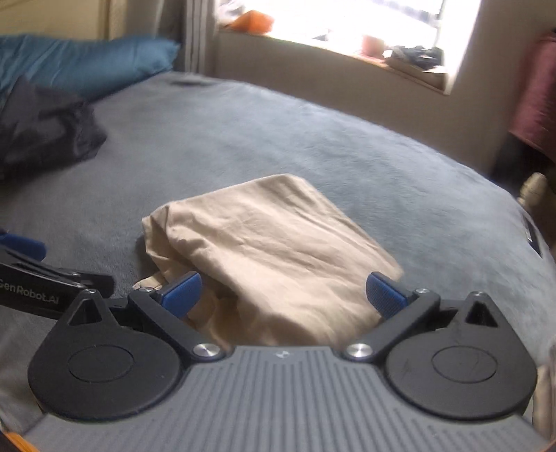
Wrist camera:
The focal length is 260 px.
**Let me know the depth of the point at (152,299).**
8.4 cm.

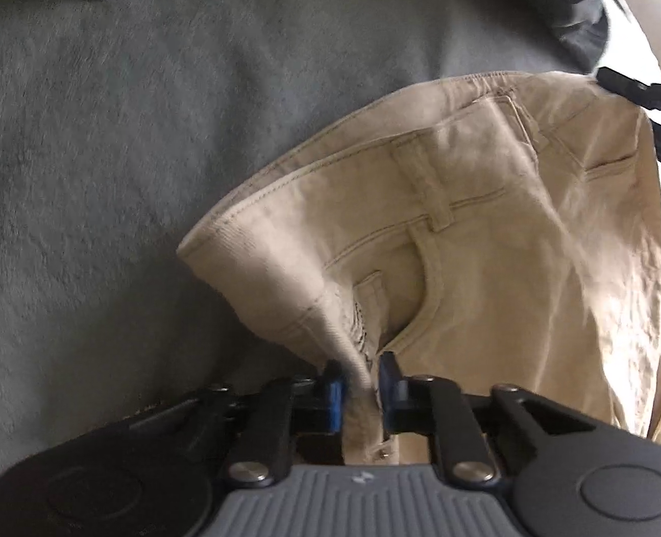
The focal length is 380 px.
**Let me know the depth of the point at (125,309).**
13.5 cm.

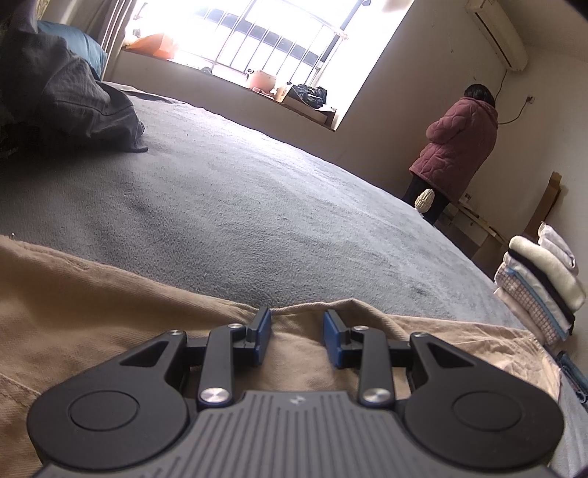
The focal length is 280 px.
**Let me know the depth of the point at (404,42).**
120.0 cm.

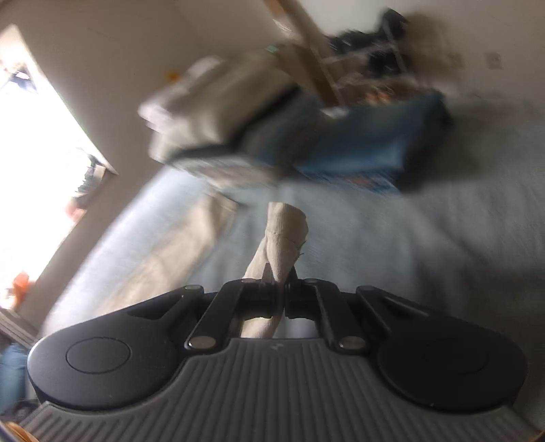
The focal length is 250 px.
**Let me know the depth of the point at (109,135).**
151.8 cm.

